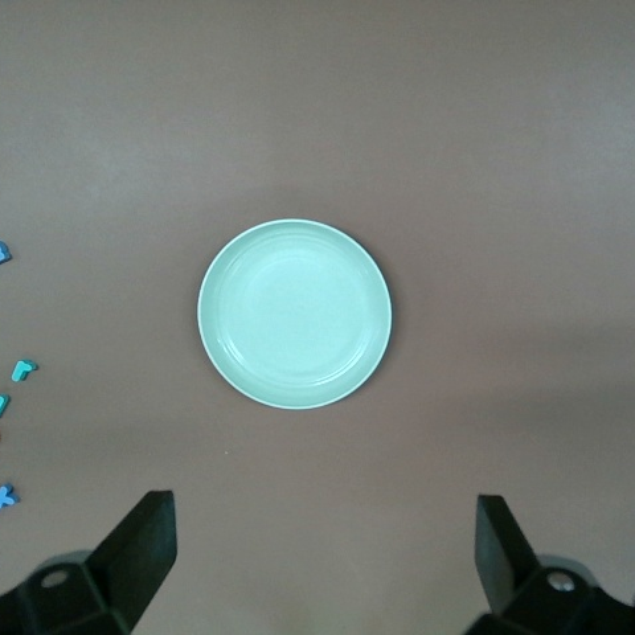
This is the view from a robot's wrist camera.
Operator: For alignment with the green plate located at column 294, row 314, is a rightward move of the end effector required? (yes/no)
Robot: No
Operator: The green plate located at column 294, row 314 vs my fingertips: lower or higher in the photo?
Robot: Higher
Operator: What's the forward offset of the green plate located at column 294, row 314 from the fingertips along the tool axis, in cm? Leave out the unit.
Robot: 38.7
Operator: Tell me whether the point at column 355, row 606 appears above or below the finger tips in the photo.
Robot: Below
